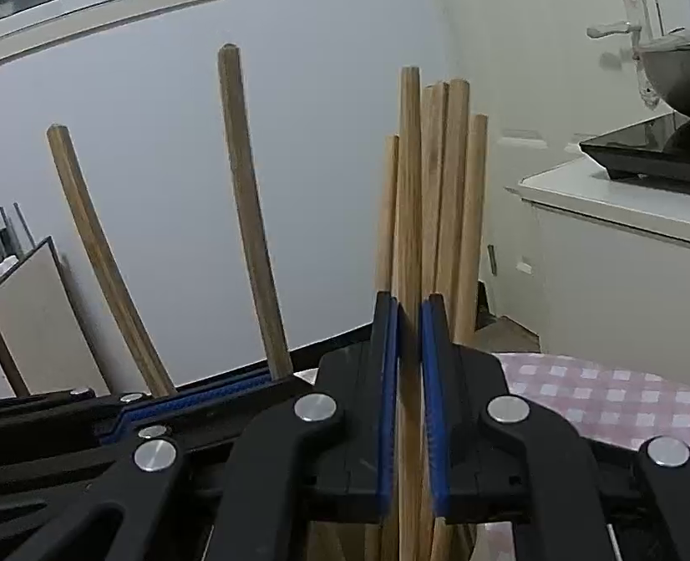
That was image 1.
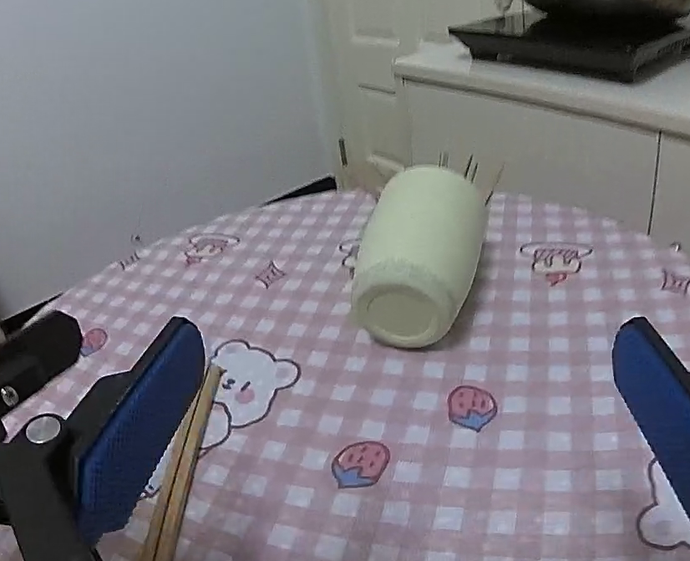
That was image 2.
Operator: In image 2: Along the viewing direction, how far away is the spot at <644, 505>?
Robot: The estimated depth of the spot at <644, 505> from the camera is 0.2 meters.
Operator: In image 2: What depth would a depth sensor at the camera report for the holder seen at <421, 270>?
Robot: The range from the camera to the holder seen at <421, 270> is 0.3 meters.
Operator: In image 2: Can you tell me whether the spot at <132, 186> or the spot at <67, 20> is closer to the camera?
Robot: Between the spot at <132, 186> and the spot at <67, 20>, the one that comes first in depth is the spot at <67, 20>.
